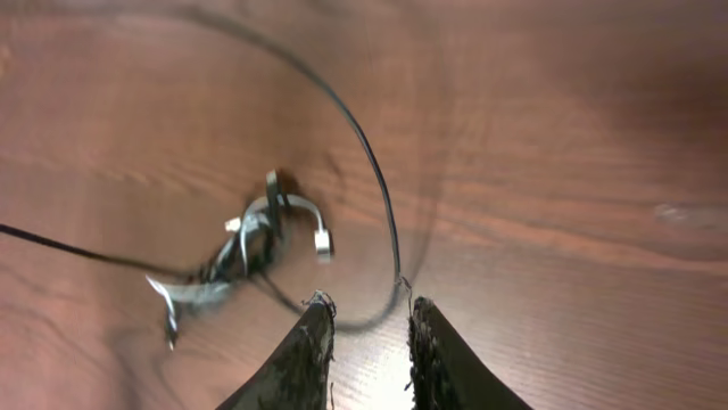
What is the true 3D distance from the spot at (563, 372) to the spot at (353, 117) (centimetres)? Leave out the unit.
28.9

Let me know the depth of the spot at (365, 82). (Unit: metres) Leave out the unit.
0.380

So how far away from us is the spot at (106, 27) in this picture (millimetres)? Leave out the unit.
590

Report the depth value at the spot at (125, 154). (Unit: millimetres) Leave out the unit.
529

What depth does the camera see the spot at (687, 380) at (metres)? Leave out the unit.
0.248

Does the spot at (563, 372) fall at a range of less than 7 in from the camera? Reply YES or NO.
NO

